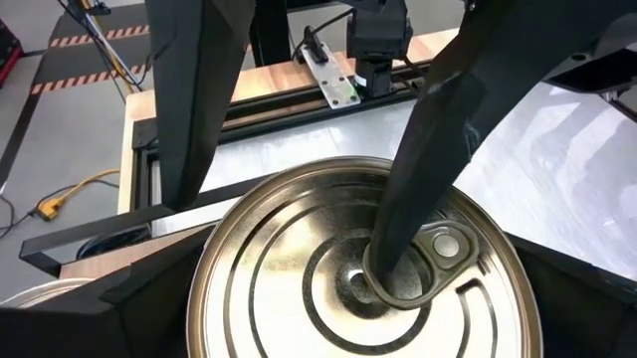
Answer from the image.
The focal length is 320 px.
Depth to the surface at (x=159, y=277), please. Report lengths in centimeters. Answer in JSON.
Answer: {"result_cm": 7.0}
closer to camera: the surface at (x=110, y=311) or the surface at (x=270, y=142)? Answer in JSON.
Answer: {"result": "surface at (x=110, y=311)"}
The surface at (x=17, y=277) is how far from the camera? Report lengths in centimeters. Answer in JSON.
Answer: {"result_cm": 127.1}
